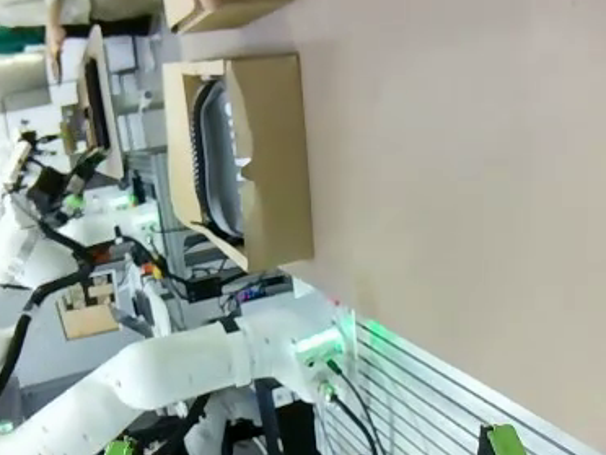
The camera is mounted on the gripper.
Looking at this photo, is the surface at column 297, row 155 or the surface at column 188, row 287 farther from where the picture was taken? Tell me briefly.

The farther one is the surface at column 188, row 287.

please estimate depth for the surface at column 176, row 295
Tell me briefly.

282.2 centimetres, roughly.

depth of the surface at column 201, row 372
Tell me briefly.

Estimated at 90.2 centimetres.

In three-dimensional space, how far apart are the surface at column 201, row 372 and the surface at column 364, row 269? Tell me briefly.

Roughly 41.6 centimetres in a straight line.

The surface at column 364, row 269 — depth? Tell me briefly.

60.2 centimetres or so.

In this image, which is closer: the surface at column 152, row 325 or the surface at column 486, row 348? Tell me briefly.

The surface at column 486, row 348 is closest.

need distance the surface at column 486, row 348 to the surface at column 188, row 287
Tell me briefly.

About 238.4 centimetres, straight-line.

